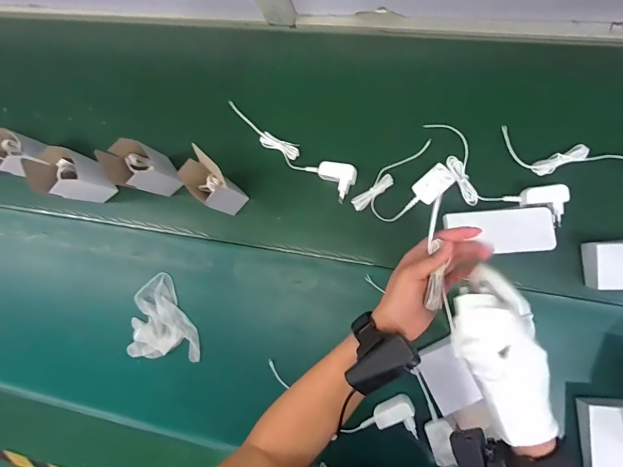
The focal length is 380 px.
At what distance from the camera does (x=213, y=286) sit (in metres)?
0.711

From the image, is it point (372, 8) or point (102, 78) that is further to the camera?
point (102, 78)

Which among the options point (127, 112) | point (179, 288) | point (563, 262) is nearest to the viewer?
point (563, 262)

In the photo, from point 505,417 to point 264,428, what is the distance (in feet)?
0.787

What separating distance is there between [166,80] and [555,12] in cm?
82.2

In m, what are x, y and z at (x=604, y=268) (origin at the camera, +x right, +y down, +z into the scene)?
(0.403, 0.048, 0.497)

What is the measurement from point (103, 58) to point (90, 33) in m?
0.050

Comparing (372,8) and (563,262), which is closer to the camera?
(563,262)

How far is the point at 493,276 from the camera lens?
0.350 m

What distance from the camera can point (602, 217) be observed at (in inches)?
21.95

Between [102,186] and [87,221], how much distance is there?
0.090 metres

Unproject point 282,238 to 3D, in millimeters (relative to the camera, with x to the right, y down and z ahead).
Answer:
(-54, 11, 732)

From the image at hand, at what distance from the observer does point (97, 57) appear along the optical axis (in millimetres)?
864

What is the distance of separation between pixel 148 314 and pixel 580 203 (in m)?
0.751

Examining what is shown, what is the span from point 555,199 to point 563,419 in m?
0.320

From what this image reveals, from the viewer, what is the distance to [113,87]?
35.43 inches

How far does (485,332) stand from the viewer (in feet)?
1.040

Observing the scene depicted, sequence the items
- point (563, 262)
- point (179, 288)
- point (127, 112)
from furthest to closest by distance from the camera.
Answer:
point (127, 112) → point (179, 288) → point (563, 262)

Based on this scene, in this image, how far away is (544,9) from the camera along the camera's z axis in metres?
0.507

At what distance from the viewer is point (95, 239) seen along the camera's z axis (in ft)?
2.512

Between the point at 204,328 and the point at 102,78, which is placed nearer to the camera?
the point at 204,328

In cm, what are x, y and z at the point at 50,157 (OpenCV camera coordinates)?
(-45.0, -13.0, 68.1)

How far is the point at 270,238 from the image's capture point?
0.741m
